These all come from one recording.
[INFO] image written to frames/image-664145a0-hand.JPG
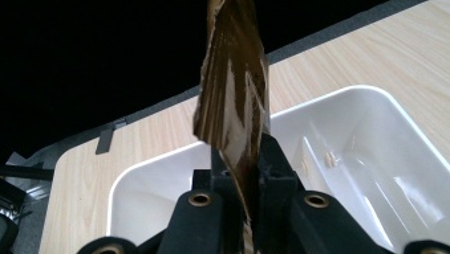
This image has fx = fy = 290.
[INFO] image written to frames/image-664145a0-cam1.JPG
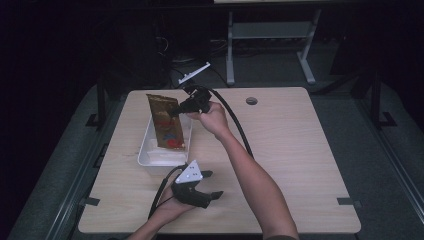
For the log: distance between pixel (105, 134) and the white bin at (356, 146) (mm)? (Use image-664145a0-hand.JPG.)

Approximately 343 millimeters.

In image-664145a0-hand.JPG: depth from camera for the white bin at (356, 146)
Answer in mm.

Approximately 277 millimeters.

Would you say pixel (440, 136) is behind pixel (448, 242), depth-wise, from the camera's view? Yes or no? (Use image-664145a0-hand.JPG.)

Yes.

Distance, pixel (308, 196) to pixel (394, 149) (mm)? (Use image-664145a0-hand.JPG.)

Approximately 187 millimeters.

